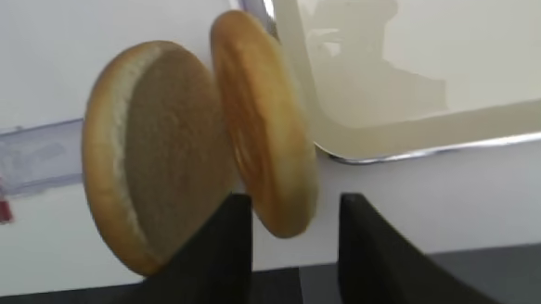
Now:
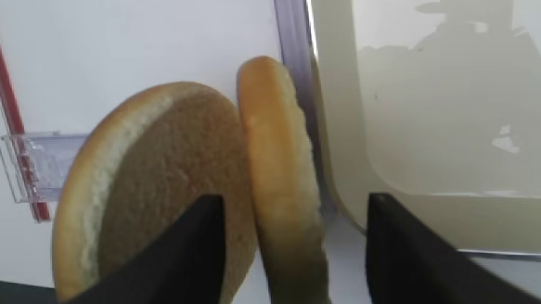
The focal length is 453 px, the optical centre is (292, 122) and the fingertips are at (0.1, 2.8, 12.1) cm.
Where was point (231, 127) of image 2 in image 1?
[204, 85]
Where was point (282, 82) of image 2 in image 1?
[259, 24]
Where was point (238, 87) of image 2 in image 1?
[212, 41]
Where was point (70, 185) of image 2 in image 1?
[94, 111]
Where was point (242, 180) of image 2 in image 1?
[216, 132]
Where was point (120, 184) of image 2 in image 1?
[133, 111]
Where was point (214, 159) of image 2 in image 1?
[194, 110]
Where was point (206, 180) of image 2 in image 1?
[191, 126]
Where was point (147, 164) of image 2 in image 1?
[148, 101]
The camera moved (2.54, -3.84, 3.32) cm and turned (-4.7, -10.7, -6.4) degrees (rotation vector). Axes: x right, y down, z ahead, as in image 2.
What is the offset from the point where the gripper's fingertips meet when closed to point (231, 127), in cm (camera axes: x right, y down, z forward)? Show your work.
Match in image 1: (204, 85)
Lens distortion: small
With the camera's turn undone = (204, 85) rotated by (4.7, 10.7, 6.4) degrees = (296, 43)
Parallax in y = 43 - 127 = -84 px
Pixels from centre = 43 - 122 = -79 px
Depth = (focal length · move down - pixels from centre · move ahead) / parallax = (453 · (-3.84) - (-79) · 3.32) / (-84) = (-1739.52 - (-262.28)) / (-84) = -1477.24 / (-84) = 17.6 cm
Right of the camera = (x - centre x) · depth / focal length = (231 - 292) · 17.6 / 453 = -2.4 cm
Down from the camera = (y - centre y) · depth / focal length = (127 - 122) · 17.6 / 453 = 0.2 cm
Offset = (right, down, depth) - fingertips = (-2.4, 0.2, 17.6) - (0.1, 2.8, 12.1) = (-2.5, -2.6, 5.5) cm
Between the fingers? no
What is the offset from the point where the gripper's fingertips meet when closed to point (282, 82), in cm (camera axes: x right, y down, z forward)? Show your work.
Match in image 1: (259, 24)
Lens distortion: small
With the camera's turn undone = (259, 24) rotated by (4.7, 10.7, 6.4) degrees = (358, -15)
Parallax in y = -15 - 82 = -97 px
Pixels from centre = -15 - 122 = -137 px
Depth = (focal length · move down - pixels from centre · move ahead) / parallax = (453 · (-3.84) - (-137) · 3.32) / (-97) = (-1739.52 - (-454.84)) / (-97) = -1284.68 / (-97) = 13.2 cm
Right of the camera = (x - centre x) · depth / focal length = (282 - 292) · 13.2 / 453 = -0.3 cm
Down from the camera = (y - centre y) · depth / focal length = (82 - 122) · 13.2 / 453 = -1.2 cm
Offset = (right, down, depth) - fingertips = (-0.3, -1.2, 13.2) - (0.1, 2.8, 12.1) = (-0.4, -4.0, 1.1) cm
Between the fingers? no
